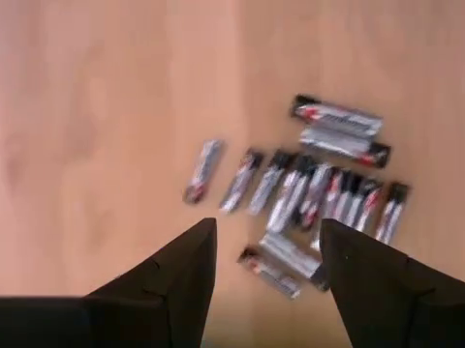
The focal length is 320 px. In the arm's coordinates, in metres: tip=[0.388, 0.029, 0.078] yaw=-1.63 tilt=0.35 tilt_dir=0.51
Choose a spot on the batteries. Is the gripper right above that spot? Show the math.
Batteries: at (310, 195)
Where the gripper would land: (289, 203)
Error right in the image ≈ 0.012 m
Error up in the image ≈ 0.005 m
Image right, in the arm's axes = (cos(yaw), sin(yaw)) = (cos(-1.63), sin(-1.63)) = (-0.059, -0.998)
Image up, in the arm's axes = (-sin(yaw), cos(yaw)) = (0.998, -0.059)
Move = error right · image right + error up · image up = 0.012 · (-0.059, -0.998) + 0.005 · (0.998, -0.059) = (0.004, -0.012) m
New position = tip + move = (0.388, 0.029) + (0.004, -0.012) = (0.392, 0.017) m
Distance to move = √(0.004² + (-0.012)²) = 0.013 m
Lined up (within 0.02 m)? 0.013 < 0.02, so yes
